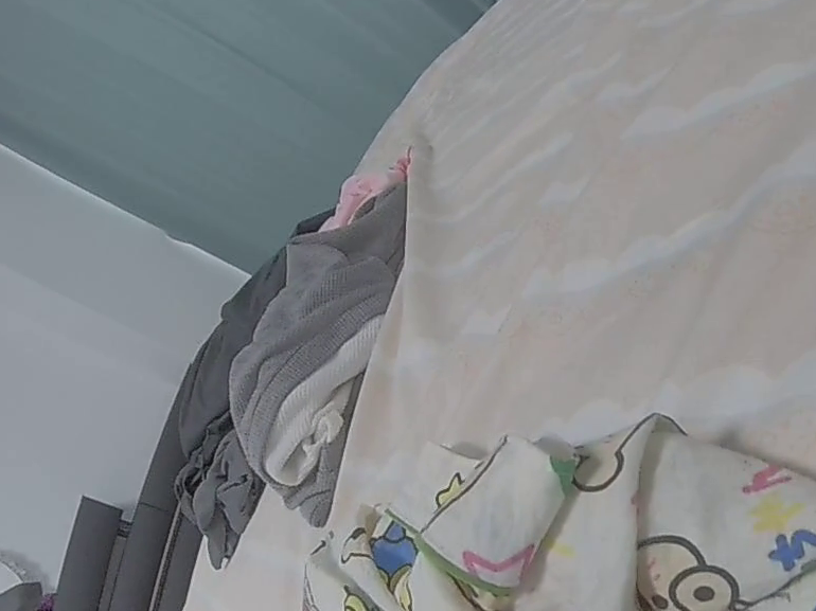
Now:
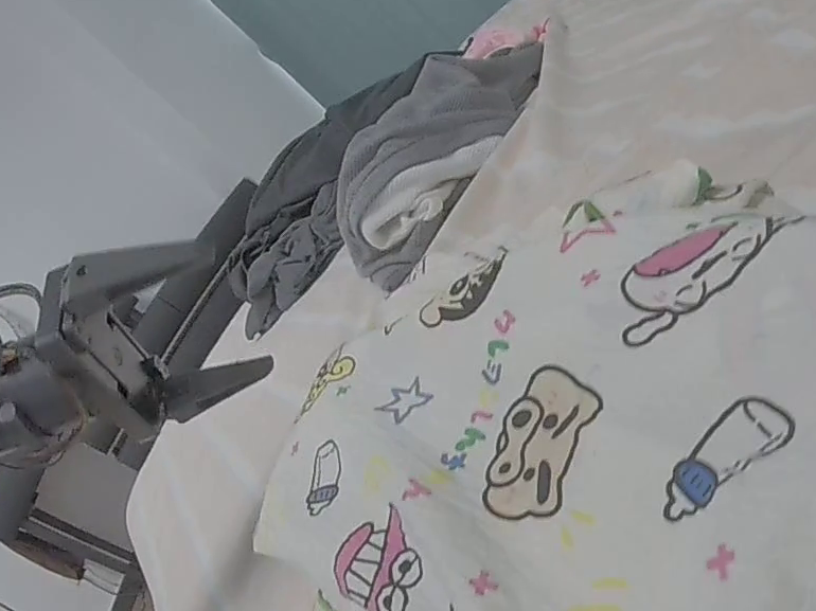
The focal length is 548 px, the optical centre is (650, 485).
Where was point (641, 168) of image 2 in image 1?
[519, 360]
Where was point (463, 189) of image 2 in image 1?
[357, 393]
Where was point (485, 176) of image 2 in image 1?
[375, 373]
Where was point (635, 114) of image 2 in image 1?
[505, 267]
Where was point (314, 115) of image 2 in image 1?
[239, 284]
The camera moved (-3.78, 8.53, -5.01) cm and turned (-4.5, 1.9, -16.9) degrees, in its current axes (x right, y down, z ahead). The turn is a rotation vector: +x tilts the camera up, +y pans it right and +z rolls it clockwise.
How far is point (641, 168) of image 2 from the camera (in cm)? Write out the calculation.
In image 1: (519, 360)
Lens distortion: too large to triangulate
Depth by eye ≈ 27.9 cm
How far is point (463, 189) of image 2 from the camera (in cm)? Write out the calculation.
In image 1: (357, 393)
Lens distortion: too large to triangulate
Depth by eye ≈ 41.6 cm
